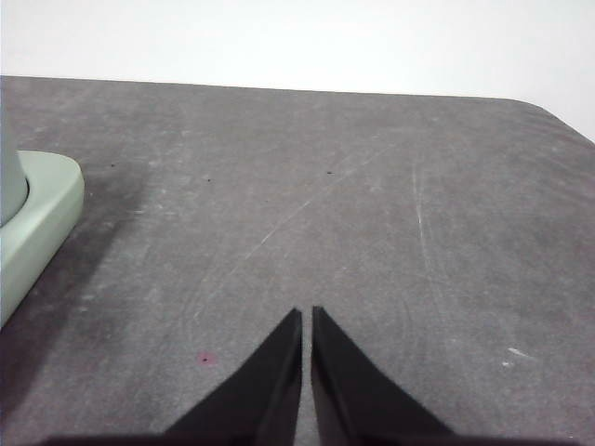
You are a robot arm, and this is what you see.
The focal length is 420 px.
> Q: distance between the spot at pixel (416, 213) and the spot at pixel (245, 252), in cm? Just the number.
17.0
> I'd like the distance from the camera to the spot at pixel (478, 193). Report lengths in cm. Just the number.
44.0
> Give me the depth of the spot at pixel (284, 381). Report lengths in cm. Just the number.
8.4
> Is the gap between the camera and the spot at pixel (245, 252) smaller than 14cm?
no
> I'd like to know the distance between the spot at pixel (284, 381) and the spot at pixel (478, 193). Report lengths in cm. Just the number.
40.6
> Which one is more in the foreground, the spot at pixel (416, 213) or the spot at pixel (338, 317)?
spot at pixel (338, 317)
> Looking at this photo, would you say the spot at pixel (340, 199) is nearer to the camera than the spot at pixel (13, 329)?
no
